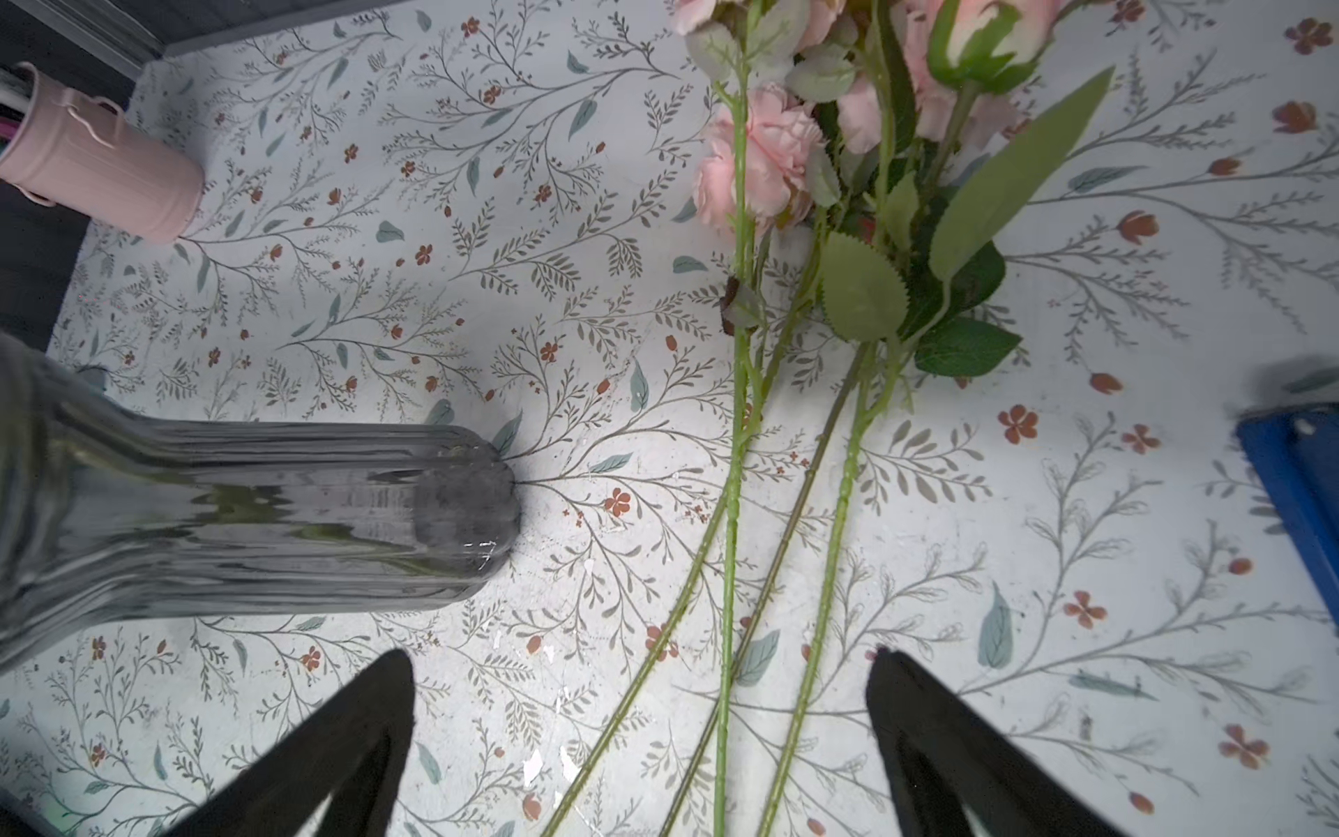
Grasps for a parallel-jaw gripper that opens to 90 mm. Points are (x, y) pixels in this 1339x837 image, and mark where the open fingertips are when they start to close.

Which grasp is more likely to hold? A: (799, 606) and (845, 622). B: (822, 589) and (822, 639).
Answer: A

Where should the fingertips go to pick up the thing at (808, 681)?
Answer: [[800, 579], [856, 597]]

